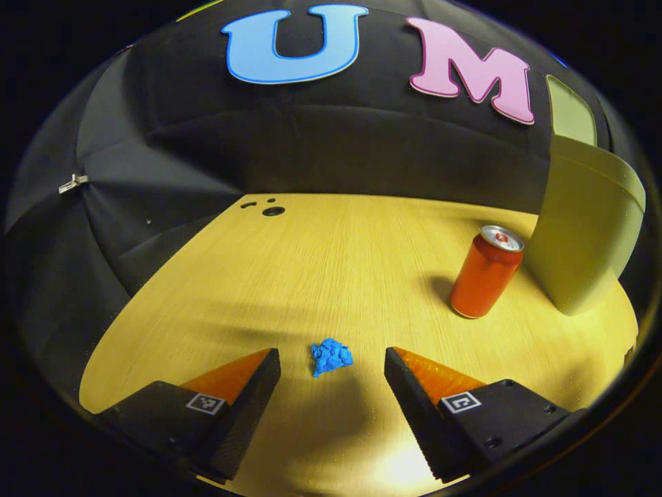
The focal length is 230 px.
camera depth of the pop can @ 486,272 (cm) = 19
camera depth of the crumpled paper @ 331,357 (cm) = 17
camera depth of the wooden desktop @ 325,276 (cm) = 29
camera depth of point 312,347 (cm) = 19
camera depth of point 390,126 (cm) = 41
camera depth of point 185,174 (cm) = 48
